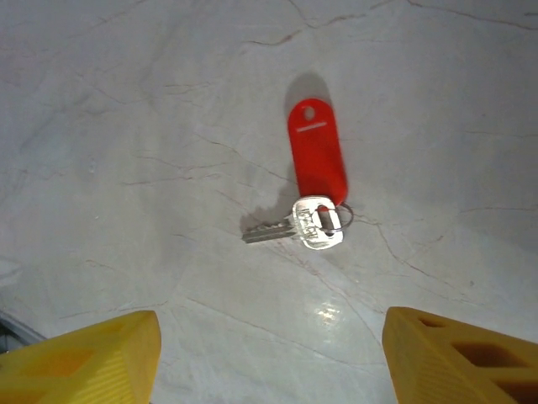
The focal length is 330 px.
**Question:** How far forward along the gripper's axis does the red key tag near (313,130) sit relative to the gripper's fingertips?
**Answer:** 7.4 centimetres

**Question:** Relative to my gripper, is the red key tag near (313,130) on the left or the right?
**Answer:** Right

